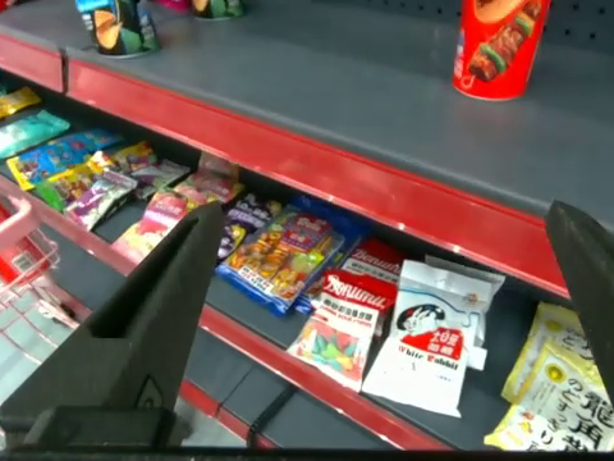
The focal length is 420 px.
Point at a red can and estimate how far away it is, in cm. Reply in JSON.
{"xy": [499, 44], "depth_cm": 33.4}
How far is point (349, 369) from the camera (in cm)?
62.4
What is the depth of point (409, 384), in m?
0.604
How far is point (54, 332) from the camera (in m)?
1.210
